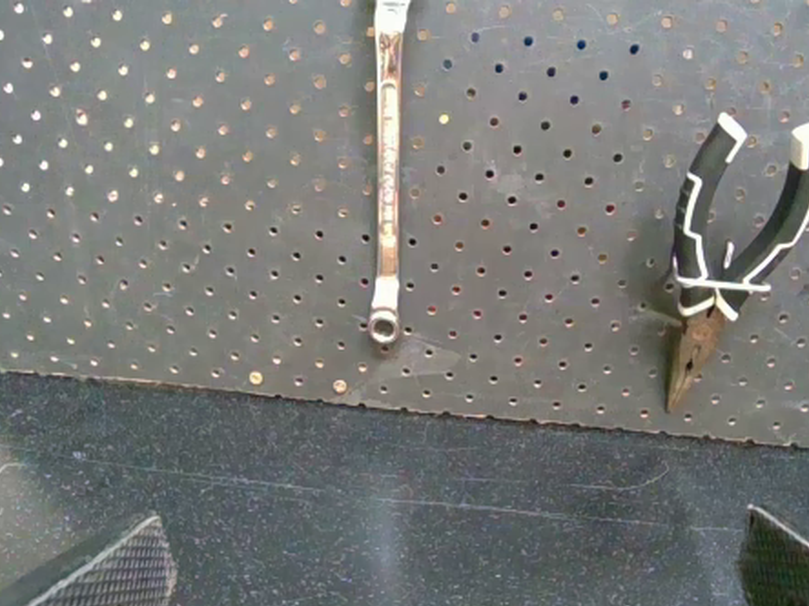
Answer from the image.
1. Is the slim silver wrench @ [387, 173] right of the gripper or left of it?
Left
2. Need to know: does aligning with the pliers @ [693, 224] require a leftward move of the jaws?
Nope
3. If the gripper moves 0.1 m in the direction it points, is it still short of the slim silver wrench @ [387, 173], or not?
Yep
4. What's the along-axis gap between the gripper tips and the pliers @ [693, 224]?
0.202 m
